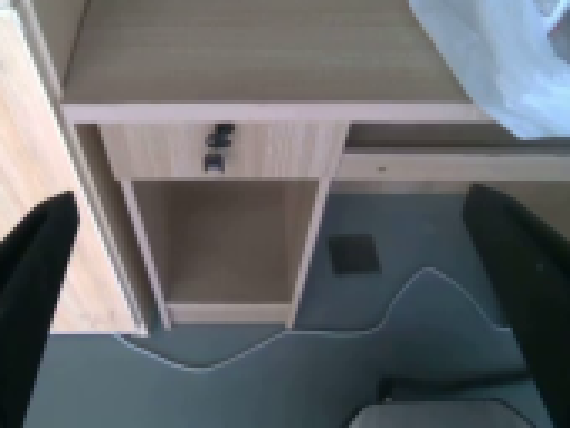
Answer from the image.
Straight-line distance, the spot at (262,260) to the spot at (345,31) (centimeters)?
59.4
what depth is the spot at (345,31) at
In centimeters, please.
64.4
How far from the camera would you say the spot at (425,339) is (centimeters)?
118.9
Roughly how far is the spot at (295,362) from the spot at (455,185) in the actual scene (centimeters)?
67.5
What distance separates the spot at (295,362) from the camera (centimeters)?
112.3
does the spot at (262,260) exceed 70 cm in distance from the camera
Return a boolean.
True
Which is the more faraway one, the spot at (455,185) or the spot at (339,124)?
spot at (455,185)
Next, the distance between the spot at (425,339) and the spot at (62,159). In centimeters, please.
91.7
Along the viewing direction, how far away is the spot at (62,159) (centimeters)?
58.6
